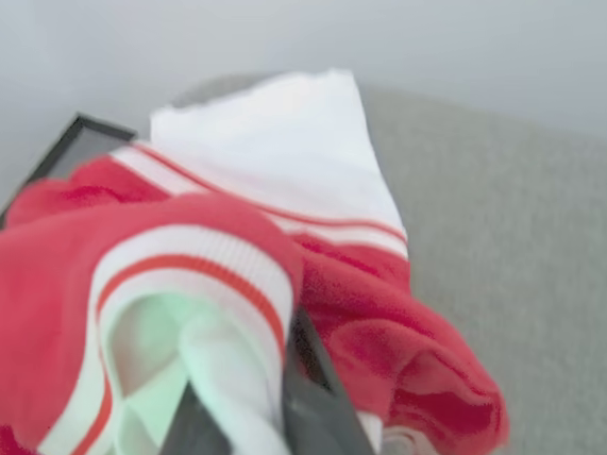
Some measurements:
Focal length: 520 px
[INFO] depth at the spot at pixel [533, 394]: 21.7 cm
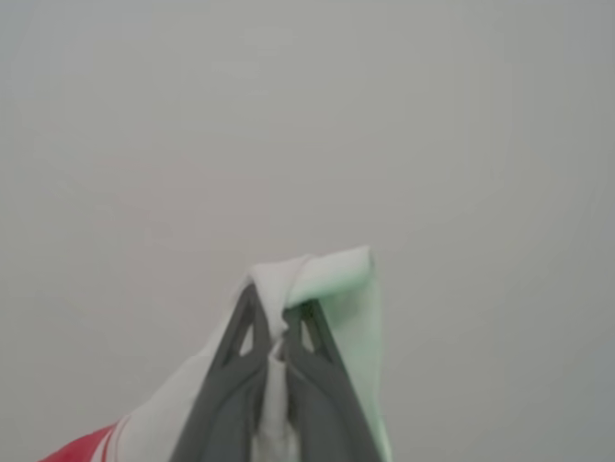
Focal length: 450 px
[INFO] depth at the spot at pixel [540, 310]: 39.1 cm
